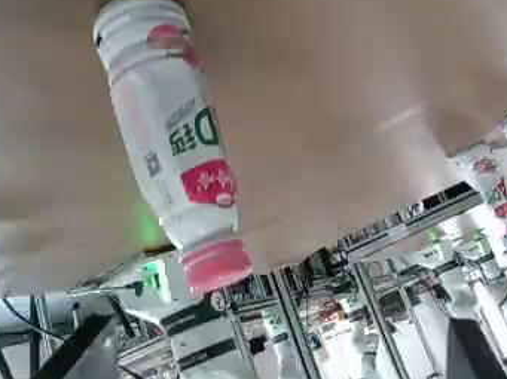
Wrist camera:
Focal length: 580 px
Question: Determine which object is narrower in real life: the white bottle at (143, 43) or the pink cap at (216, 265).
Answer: the pink cap

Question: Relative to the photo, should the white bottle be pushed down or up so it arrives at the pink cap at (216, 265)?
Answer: down

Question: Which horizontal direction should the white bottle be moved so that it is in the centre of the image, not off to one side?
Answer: right

